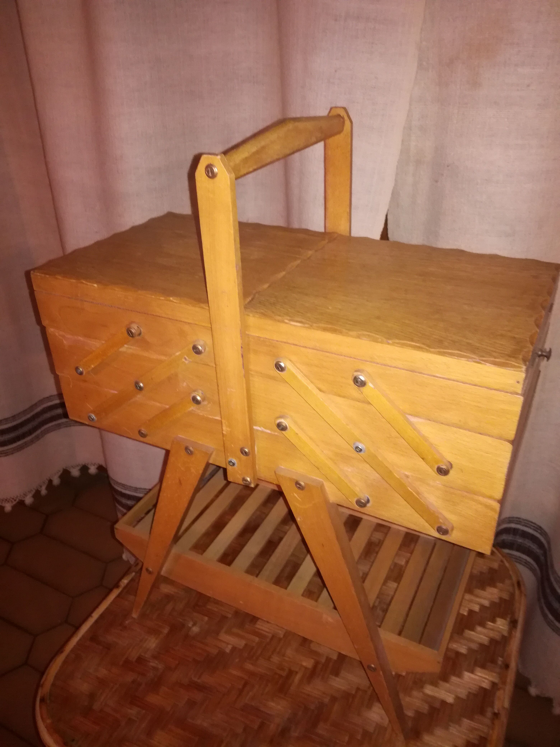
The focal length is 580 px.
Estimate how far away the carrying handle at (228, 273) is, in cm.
54.6
